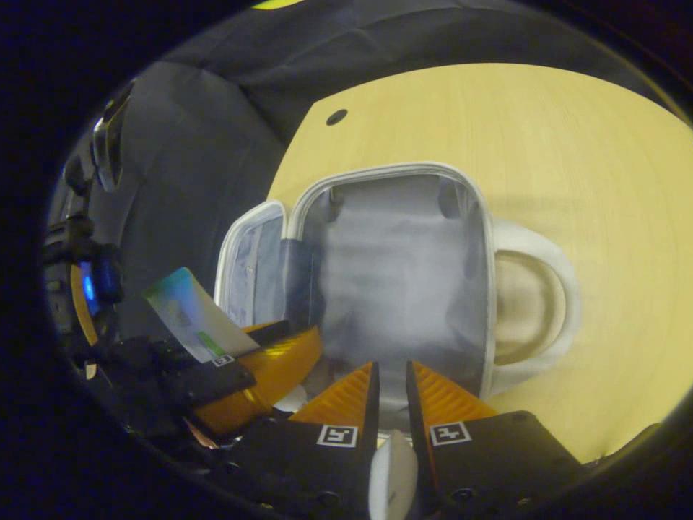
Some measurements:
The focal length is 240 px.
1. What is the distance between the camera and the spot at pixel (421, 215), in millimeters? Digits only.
240
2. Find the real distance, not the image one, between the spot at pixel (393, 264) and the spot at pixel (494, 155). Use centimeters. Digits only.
19.3
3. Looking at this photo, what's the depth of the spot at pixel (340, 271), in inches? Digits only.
11.6
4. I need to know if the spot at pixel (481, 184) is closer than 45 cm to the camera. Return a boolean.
true
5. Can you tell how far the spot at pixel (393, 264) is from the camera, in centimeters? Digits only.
25.2
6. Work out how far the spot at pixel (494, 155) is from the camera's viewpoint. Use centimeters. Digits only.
20.4
